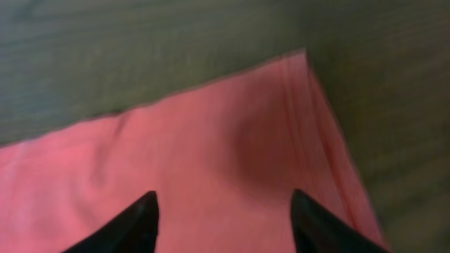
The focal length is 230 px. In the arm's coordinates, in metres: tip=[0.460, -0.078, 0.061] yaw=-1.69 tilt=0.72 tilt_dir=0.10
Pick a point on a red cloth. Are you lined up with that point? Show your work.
Red cloth: pixel (236, 141)
Going straight down, the gripper lands at: (241, 200)
Offset right in the image ≈ -0.003 m
Offset up in the image ≈ 0.044 m
Image right, in the arm's axes = (cos(yaw), sin(yaw)) = (cos(-1.69), sin(-1.69)) = (-0.119, -0.993)
Image up, in the arm's axes = (-sin(yaw), cos(yaw)) = (0.993, -0.119)
Move = offset right · image right + offset up · image up = -0.003 · (-0.119, -0.993) + 0.044 · (0.993, -0.119) = (0.044, -0.002) m
New position = tip + move = (0.460, -0.078) + (0.044, -0.002) = (0.504, -0.080) m
Distance to move = √(0.044² + (-0.002)²) = 0.044 m
Lined up (within 0.02 m)? 0.044 ≥ 0.02, so no
